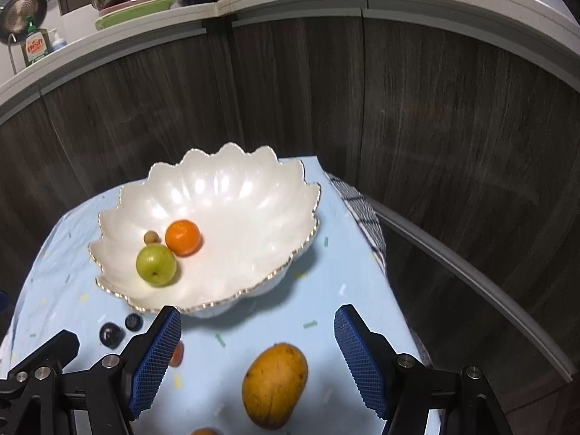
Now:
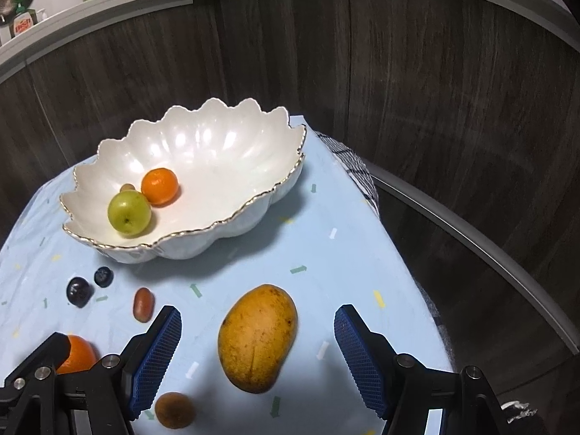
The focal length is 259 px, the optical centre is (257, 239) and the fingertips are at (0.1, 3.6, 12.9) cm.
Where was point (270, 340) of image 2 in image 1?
[285, 392]
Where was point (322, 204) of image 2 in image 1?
[334, 259]
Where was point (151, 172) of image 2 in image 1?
[174, 224]
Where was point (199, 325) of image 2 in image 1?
[224, 372]
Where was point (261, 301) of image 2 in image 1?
[278, 359]
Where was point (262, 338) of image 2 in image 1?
[279, 389]
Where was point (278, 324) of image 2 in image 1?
[292, 379]
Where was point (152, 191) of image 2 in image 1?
[176, 243]
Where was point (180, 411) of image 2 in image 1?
out of view
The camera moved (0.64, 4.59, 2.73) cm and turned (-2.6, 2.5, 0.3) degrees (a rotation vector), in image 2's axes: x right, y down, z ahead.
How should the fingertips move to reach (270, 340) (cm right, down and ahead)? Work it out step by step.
Same point in image 1: (285, 392)
Lens distortion: too large to triangulate
Depth ≈ 15.1 cm
Right of the camera ≈ 0.8 cm
Down from the camera ≈ 6.3 cm
From the fingertips = (right, down, depth) - fingertips = (0.8, 6.3, 15.1) - (0.1, 3.6, 12.9) = (0.7, 2.7, 2.2) cm
Would closing now pinch that exact spot? no
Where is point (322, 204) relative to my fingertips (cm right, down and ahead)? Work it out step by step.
Same point in image 1: (334, 259)
Lens distortion: small
With the camera's turn undone = (334, 259) rotated by (2.6, -2.5, -0.3) degrees = (322, 247)
Shift in y = 247 - 204 = 43 px
Pixels from centre = 247 - 239 = 8 px
Depth = (focal length × move down - pixels from centre × move ahead) / shift = (259 × 4.59 - 8 × 2.73) / 43 = (1188.81 - 21.84) / 43 = 1166.97 / 43 = 27.1 cm
Right of the camera ≈ 7.1 cm
Down from the camera ≈ -3.7 cm
From the fingertips = (right, down, depth) - fingertips = (7.1, -3.7, 27.1) - (0.1, 3.6, 12.9) = (7.0, -7.3, 14.2) cm
Would closing now pinch that exact spot? no
